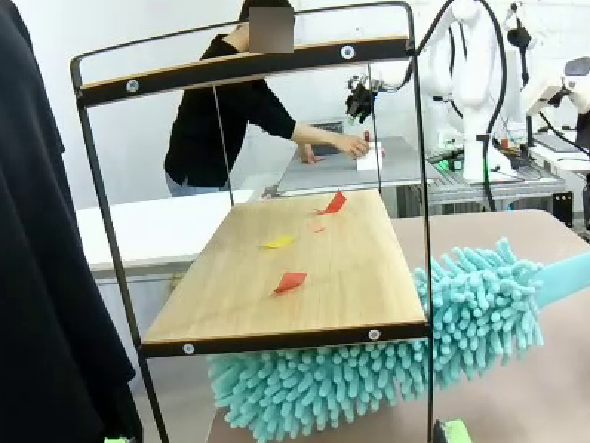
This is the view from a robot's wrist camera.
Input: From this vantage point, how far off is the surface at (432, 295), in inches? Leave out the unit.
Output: 16.0
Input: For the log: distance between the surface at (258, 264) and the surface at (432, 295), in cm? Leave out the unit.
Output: 15.8
